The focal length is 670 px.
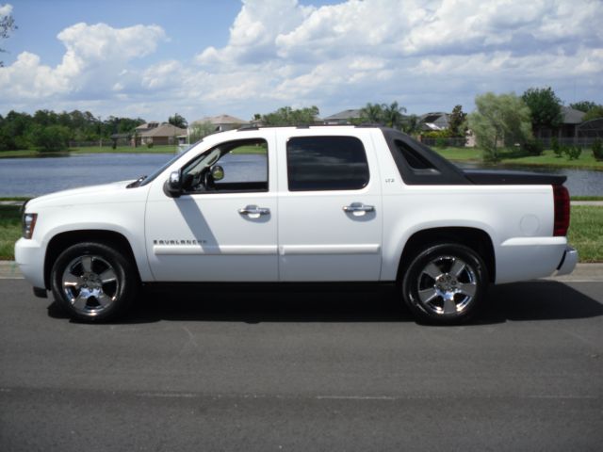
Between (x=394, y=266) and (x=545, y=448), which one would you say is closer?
(x=545, y=448)

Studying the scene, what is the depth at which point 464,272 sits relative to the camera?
646cm

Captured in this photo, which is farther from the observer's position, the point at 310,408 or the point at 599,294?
the point at 599,294

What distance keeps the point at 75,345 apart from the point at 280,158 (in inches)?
99.6

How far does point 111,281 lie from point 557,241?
433 centimetres

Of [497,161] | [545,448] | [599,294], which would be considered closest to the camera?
[545,448]

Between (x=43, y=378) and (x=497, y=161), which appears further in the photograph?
(x=497, y=161)

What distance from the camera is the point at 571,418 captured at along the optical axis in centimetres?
430

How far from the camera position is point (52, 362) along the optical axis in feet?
18.1

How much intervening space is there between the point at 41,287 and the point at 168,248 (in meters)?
1.40

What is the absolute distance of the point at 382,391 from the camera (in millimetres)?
4801

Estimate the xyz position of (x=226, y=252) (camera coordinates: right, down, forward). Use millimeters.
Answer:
(-711, 255, 6336)

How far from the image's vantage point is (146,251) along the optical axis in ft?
21.1

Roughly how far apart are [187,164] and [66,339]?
198cm

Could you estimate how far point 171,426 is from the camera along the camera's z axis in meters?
4.22

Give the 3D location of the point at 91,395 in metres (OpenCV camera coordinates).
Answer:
(-1.49, 1.21, 4.75)

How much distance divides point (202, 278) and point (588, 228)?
7.67 metres

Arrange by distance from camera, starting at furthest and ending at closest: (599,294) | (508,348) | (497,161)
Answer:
1. (497,161)
2. (599,294)
3. (508,348)

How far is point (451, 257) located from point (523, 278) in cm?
75

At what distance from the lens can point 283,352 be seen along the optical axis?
18.8 ft

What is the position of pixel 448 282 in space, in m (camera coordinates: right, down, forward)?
(1.42, 0.55, 6.46)

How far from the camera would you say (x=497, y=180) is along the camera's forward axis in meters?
6.43

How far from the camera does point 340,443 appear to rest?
3967mm
